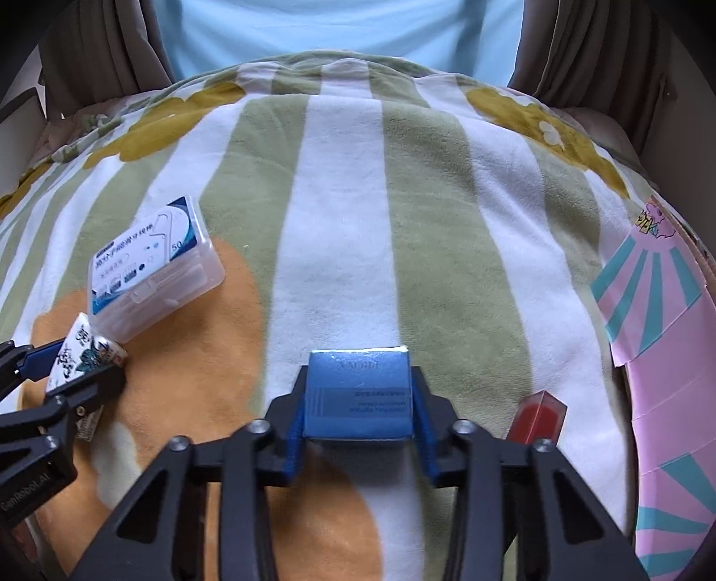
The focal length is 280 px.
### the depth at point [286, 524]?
8.2 centimeters

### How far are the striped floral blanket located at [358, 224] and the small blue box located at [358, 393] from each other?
10.6 centimeters

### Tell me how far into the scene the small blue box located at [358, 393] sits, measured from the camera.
9.1 centimeters

